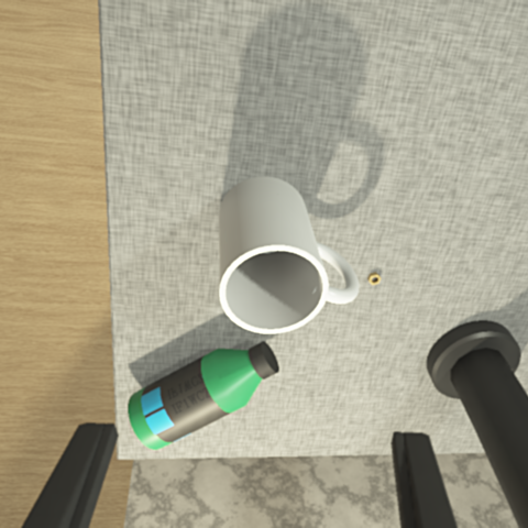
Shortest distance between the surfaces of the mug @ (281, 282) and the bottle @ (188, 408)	7.5 cm
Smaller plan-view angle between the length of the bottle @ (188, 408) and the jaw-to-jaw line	30 deg
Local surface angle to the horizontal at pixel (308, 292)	90 deg
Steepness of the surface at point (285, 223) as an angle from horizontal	90 deg
